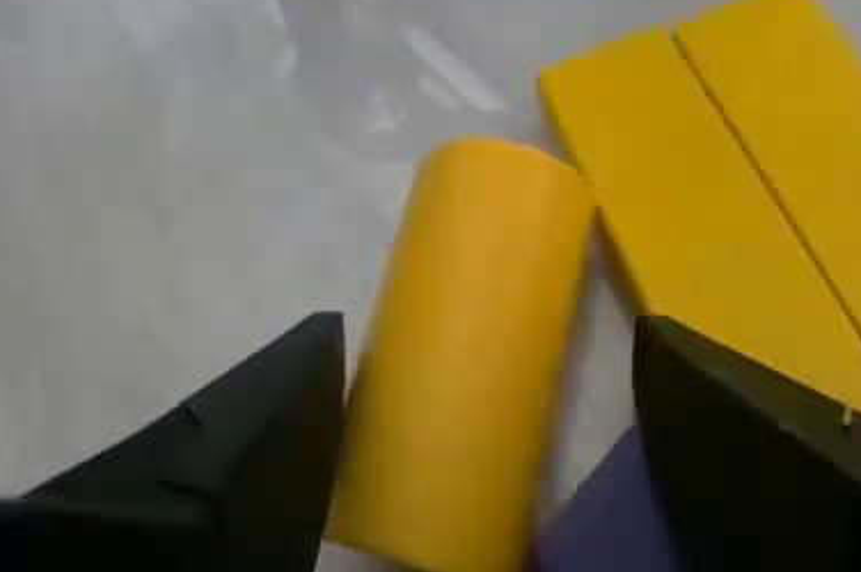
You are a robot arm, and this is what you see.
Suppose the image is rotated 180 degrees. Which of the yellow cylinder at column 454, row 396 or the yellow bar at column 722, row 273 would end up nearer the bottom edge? The yellow bar
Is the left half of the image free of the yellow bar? Yes
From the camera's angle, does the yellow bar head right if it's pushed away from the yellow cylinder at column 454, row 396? Yes
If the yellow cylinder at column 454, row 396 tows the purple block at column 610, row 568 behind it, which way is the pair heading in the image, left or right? Left
